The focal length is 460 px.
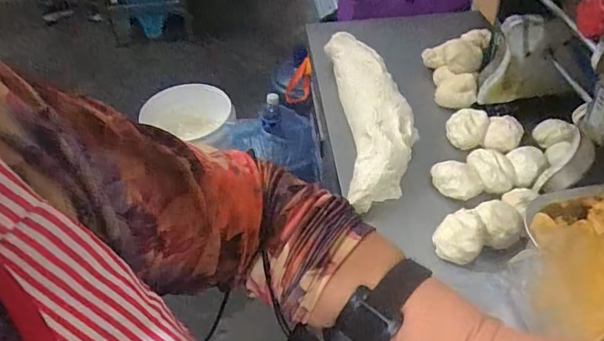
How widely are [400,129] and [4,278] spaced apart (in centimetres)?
63.0

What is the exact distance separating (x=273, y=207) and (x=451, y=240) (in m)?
0.369

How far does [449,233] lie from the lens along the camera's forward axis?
2.074 feet

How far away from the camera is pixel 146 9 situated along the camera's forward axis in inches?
91.00

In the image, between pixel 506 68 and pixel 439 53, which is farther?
pixel 439 53

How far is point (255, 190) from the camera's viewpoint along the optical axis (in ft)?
1.114

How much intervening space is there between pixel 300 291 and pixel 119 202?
141mm

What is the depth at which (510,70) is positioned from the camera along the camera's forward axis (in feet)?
2.659

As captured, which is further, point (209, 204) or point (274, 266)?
point (274, 266)

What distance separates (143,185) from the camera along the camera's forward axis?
25.1cm

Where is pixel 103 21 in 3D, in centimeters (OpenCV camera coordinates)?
(-106.2, -80.0, 248.6)

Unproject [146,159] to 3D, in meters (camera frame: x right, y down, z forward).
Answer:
(-0.086, -0.006, 0.258)

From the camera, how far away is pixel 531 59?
799 millimetres

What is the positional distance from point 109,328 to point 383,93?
2.099ft

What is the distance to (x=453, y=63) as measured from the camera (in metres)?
0.894

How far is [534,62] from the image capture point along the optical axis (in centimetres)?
80.3

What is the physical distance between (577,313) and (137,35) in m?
2.500

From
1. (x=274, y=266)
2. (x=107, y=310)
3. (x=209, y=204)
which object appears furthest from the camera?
(x=274, y=266)

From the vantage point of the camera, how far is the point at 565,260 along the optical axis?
43.0 centimetres

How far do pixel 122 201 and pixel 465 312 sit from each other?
21.2cm

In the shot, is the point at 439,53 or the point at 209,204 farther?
the point at 439,53

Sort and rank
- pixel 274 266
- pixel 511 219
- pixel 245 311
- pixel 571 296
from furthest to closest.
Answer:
pixel 245 311
pixel 511 219
pixel 571 296
pixel 274 266

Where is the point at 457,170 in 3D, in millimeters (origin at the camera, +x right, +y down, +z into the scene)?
(233, -1, 697)
